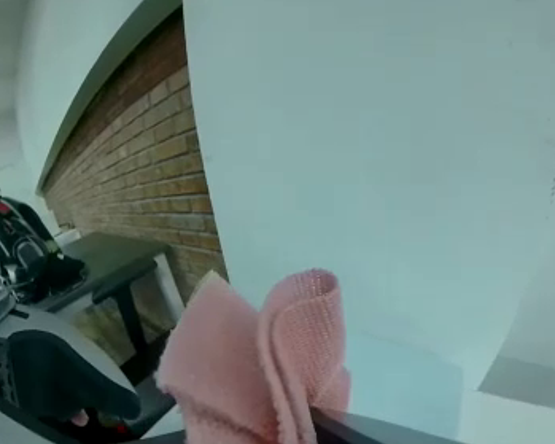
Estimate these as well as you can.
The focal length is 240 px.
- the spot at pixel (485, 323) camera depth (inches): 6.6
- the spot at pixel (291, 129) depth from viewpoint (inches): 10.2
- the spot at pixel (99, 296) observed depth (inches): 24.8
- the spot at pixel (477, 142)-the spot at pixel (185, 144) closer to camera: spot at pixel (477, 142)
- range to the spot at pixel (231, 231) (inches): 14.6
